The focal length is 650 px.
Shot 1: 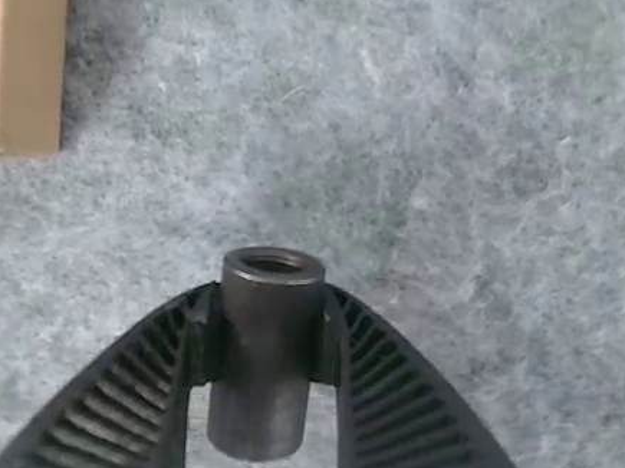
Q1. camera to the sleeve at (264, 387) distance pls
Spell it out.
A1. Twelve centimetres.

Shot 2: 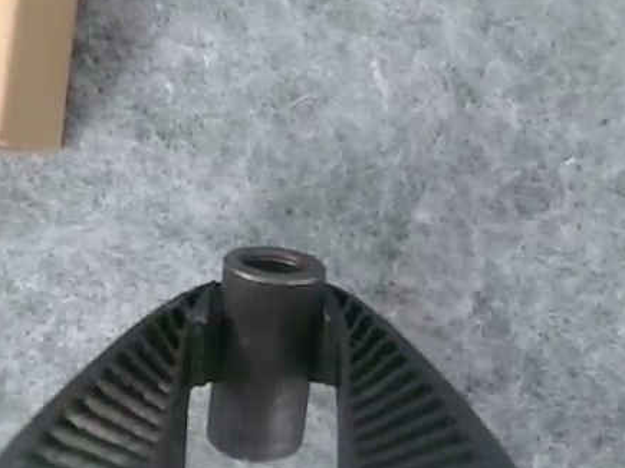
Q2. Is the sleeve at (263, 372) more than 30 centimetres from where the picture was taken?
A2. No.

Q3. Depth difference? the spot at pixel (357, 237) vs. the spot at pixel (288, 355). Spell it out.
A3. Three centimetres.

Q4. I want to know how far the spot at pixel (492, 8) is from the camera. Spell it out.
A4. Fifteen centimetres.

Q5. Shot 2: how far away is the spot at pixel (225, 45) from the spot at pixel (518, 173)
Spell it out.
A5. Seven centimetres.

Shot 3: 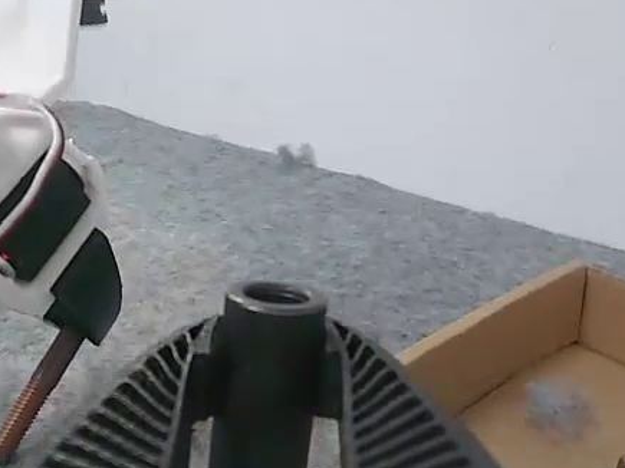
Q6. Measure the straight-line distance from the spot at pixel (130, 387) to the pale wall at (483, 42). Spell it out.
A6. Thirty-nine centimetres.

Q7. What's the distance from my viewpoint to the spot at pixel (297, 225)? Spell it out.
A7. Forty-two centimetres.

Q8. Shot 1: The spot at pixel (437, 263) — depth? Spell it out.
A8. Fifteen centimetres.

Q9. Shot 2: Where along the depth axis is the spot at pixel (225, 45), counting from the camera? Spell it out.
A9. Fourteen centimetres.

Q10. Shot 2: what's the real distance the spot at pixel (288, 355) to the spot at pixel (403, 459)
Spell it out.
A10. Four centimetres.

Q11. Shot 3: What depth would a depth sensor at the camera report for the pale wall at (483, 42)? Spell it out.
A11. Forty-three centimetres.

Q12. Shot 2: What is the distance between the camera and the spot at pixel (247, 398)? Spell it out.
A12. Twelve centimetres.

